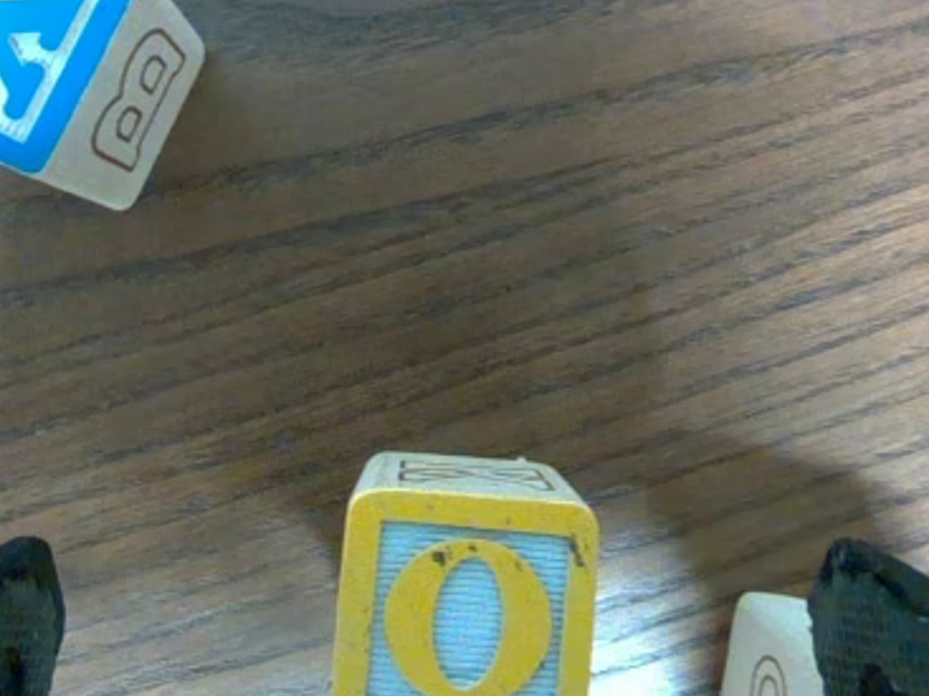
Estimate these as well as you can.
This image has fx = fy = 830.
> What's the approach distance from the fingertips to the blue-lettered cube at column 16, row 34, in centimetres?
~3.5cm
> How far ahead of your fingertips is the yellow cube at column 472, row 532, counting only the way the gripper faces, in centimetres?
~0.6cm
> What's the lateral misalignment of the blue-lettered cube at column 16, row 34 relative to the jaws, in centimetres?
left 5.1cm
